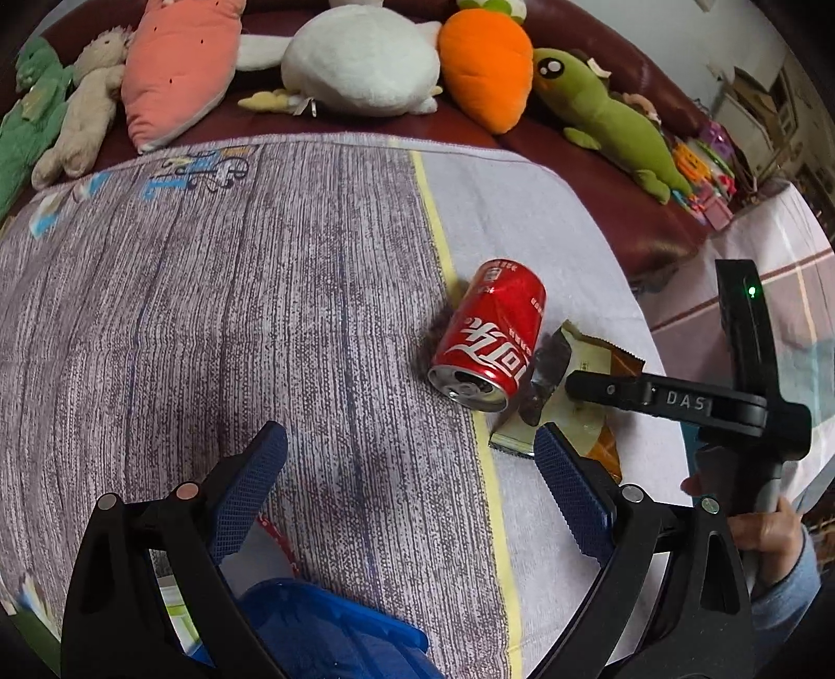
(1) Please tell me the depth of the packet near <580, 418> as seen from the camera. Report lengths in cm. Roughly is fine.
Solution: 18 centimeters, roughly.
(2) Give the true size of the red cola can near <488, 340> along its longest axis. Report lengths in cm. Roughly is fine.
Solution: Best guess, 10 centimeters.
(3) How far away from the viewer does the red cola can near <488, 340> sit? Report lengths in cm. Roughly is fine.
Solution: Estimated at 18 centimeters.
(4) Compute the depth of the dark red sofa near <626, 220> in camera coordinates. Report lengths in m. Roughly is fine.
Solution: Its depth is about 0.55 meters.
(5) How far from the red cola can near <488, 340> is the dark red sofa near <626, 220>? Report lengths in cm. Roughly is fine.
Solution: roughly 63 centimeters
